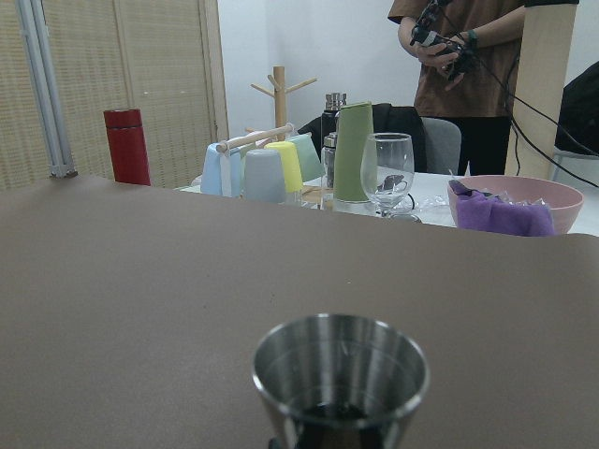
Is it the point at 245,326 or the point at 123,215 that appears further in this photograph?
the point at 123,215

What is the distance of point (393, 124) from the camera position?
131.2 centimetres

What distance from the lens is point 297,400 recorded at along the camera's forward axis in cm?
22.2

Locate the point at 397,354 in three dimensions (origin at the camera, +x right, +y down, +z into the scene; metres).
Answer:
(0.052, 0.067, 0.231)

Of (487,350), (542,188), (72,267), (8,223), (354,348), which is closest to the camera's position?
(354,348)

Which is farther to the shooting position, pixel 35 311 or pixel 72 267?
pixel 72 267

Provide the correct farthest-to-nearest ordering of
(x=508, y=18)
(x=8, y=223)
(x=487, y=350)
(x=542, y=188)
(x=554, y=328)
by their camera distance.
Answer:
1. (x=508, y=18)
2. (x=542, y=188)
3. (x=8, y=223)
4. (x=554, y=328)
5. (x=487, y=350)

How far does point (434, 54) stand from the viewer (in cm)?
130.2

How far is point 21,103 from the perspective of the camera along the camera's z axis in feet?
3.94

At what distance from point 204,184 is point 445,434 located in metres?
0.61

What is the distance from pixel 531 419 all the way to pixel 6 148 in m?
1.35

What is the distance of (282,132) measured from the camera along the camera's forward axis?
0.86 metres

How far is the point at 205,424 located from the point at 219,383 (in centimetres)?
3.3

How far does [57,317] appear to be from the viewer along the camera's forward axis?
0.36m

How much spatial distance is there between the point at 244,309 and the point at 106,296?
13.1cm

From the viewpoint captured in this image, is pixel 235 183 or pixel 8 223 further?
pixel 235 183

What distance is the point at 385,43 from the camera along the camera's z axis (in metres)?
2.31

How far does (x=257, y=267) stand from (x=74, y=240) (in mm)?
244

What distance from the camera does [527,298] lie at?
365 millimetres

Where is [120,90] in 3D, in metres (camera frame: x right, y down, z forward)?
(-0.634, -0.483, 1.533)

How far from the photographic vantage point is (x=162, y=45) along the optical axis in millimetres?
1680

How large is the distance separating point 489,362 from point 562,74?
0.87 meters

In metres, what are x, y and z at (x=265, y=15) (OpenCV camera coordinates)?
(-0.200, -1.219, 2.503)
